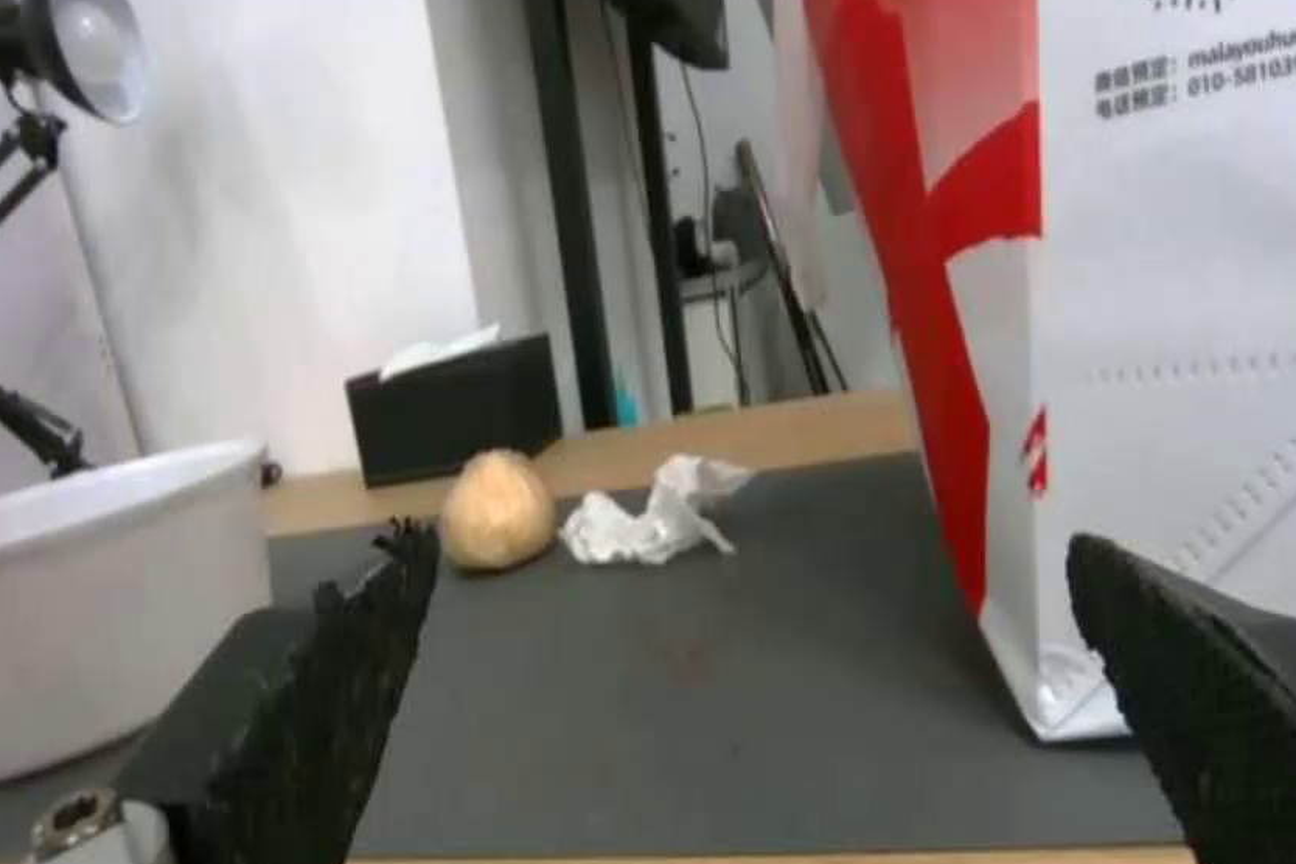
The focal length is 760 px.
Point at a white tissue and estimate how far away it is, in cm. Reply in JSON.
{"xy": [600, 533], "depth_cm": 51.3}
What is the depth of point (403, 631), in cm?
11.3
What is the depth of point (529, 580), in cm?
50.9
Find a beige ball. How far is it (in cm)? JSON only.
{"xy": [498, 507], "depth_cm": 52.0}
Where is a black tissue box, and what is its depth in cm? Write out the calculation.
Position in the image: (440, 414)
Edges: (357, 435), (555, 389)
Size in pixels = √((555 − 357)² + (435 − 389)²) = 203 px
True size ≈ 23.1 cm
Distance = focal length × true size / size in pixels = 760 × 23.1 / 203 = 86.5 cm
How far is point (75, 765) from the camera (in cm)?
39.9
